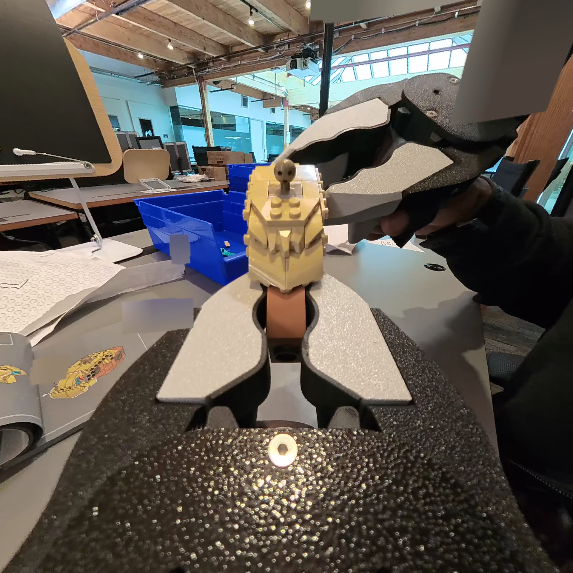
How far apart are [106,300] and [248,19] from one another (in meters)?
6.755

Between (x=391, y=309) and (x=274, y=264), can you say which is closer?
(x=274, y=264)

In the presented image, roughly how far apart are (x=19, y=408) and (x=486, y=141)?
33.7 cm

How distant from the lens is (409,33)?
4.232 metres

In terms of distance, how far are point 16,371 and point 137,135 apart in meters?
3.079

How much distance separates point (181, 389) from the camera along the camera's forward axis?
64 millimetres

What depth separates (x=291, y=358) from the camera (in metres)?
0.110

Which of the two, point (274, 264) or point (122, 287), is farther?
point (122, 287)

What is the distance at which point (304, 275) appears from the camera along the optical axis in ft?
0.336

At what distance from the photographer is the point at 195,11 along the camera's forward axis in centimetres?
406.4

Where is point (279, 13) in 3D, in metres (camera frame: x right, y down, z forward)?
(-0.125, -4.677, 4.115)

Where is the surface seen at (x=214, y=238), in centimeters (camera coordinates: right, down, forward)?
(-9.6, -6.4, 32.0)

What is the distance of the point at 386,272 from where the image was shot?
0.426m

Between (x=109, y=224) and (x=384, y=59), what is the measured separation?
6182 millimetres

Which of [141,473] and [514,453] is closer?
[141,473]

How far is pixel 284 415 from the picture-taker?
19.3cm

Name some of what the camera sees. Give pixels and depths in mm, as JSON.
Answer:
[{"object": "grey table", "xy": [393, 288], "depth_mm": 378}]

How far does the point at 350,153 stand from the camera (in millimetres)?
169
